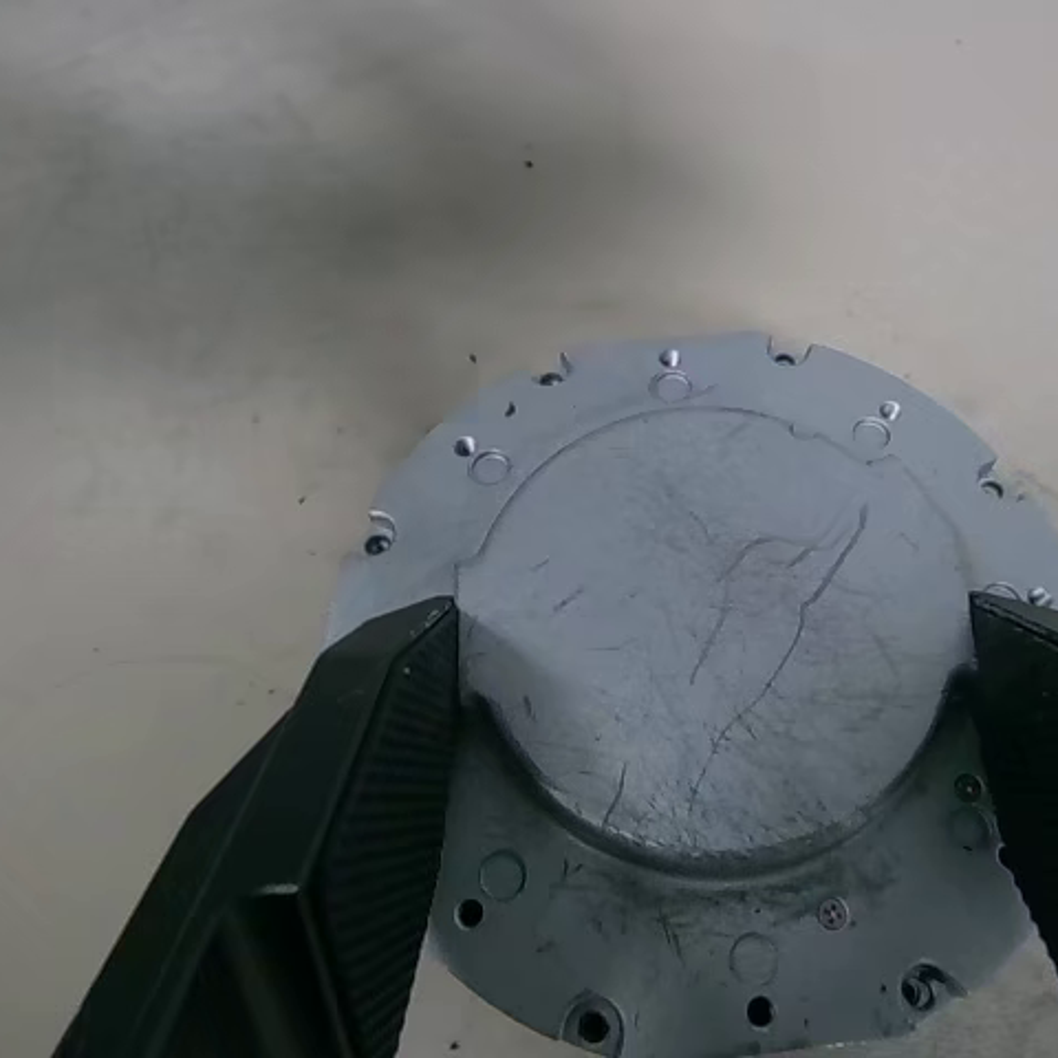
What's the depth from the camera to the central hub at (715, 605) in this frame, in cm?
roughly 9.7 centimeters
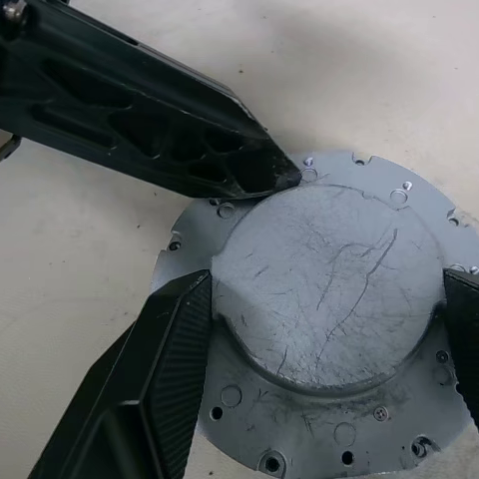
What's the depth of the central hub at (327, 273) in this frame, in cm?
roughly 9.6 centimeters
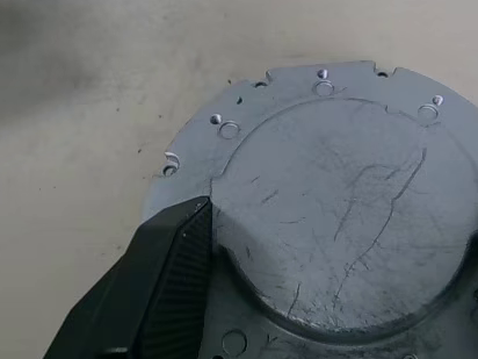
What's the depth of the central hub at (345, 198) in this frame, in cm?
roughly 9.7 centimeters
